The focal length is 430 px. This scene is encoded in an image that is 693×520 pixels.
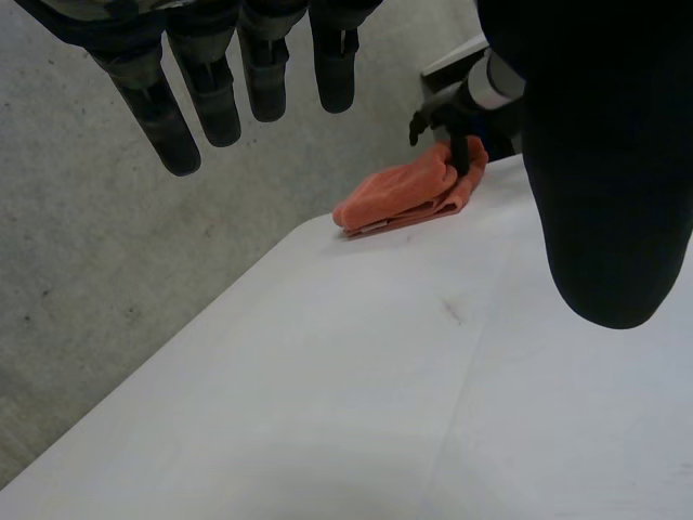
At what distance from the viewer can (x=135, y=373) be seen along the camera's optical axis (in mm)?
642

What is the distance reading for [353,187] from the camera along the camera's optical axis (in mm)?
1192

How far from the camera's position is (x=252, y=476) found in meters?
0.323

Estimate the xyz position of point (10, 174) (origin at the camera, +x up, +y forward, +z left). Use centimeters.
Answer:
(11.9, 56.7, 45.4)

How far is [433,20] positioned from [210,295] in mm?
1686

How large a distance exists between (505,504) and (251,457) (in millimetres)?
204

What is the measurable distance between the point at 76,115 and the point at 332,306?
19.72 inches

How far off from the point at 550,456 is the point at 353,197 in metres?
0.531

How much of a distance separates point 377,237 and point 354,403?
0.347 meters

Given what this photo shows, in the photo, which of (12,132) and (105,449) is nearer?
(105,449)

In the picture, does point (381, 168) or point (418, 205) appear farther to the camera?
point (381, 168)

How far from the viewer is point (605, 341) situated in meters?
0.282

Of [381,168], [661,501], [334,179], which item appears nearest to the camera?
[661,501]

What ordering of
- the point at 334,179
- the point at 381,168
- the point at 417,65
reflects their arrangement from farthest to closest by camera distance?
the point at 417,65
the point at 381,168
the point at 334,179

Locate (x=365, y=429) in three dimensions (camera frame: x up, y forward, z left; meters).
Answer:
(-0.122, 0.312, -0.013)

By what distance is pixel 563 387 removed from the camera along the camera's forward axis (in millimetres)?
266

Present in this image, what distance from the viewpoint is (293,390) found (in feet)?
1.303

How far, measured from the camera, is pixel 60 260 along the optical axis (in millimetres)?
599

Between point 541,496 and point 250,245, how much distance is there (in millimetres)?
740

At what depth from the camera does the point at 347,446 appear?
0.306 metres

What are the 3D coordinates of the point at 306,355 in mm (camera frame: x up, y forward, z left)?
(-96, 443, 42)

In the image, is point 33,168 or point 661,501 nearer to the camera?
point 661,501

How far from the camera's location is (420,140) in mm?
1584
